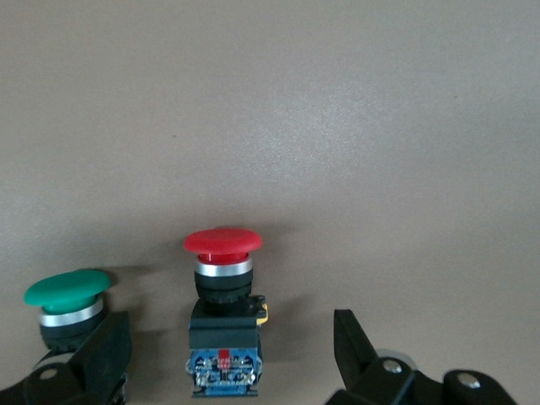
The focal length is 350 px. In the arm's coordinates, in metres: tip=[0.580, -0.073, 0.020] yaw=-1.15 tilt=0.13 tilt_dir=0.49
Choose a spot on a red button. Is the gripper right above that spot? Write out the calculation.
Red button: at (223, 311)
Where the gripper would land: (233, 311)
Gap right in the picture ≈ -0.004 m
Gap up in the picture ≈ 0.000 m
Picture right, in the arm's axes = (cos(yaw), sin(yaw)) = (cos(-1.15), sin(-1.15)) = (0.408, -0.913)
Picture up, in the arm's axes = (-sin(yaw), cos(yaw)) = (0.913, 0.408)
Move = gap right × picture right + gap up × picture up = -0.004 × (0.408, -0.913) + 0.000 × (0.913, 0.408) = (-0.002, 0.004) m
Goal = tip + move = (0.580, -0.073) + (-0.002, 0.004) = (0.578, -0.069) m
Length of the move = √((-0.002)² + 0.004²) = 0.004 m
Lined up (within 0.02 m)? 0.004 < 0.02, so yes
